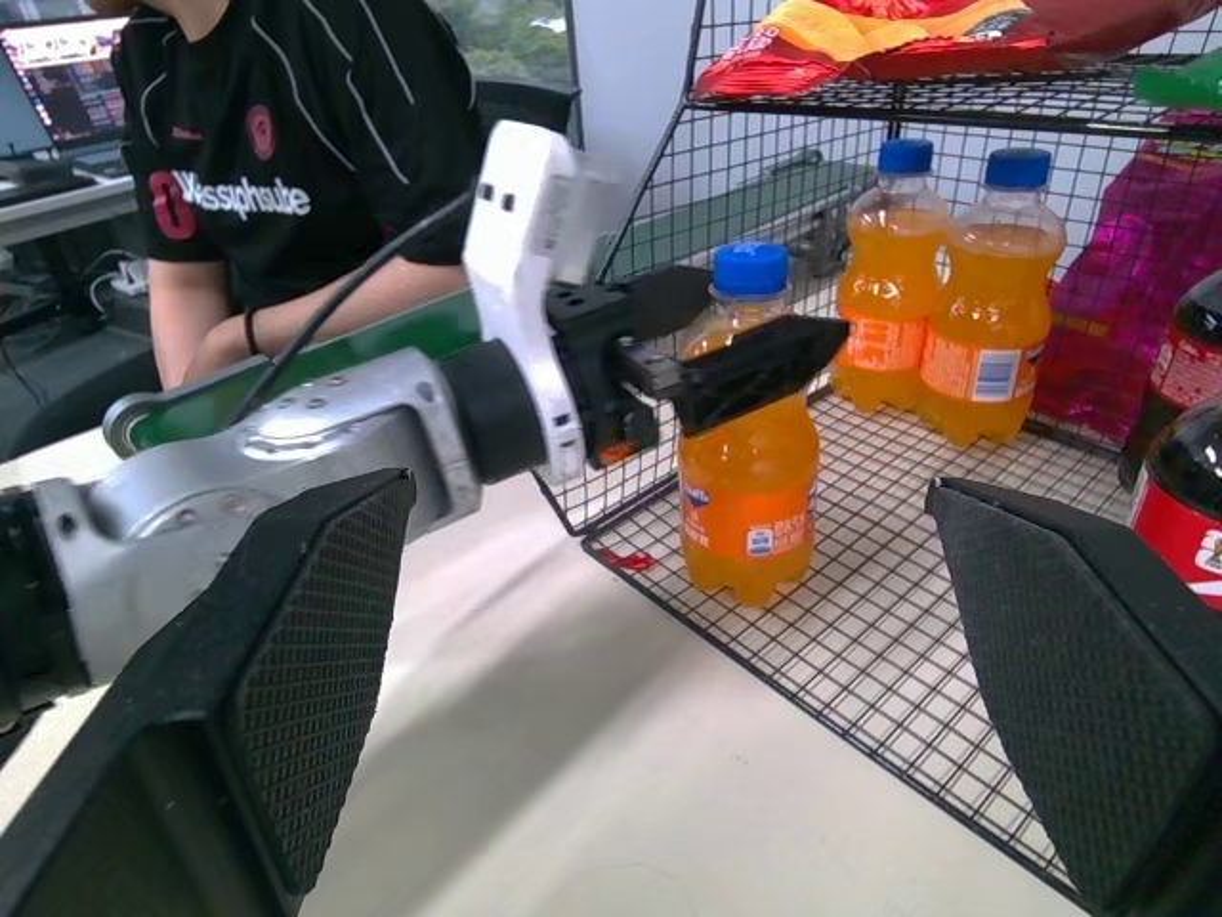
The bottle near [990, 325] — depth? 0.396 m.
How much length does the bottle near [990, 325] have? 0.158 m.
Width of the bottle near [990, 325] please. 0.052 m.
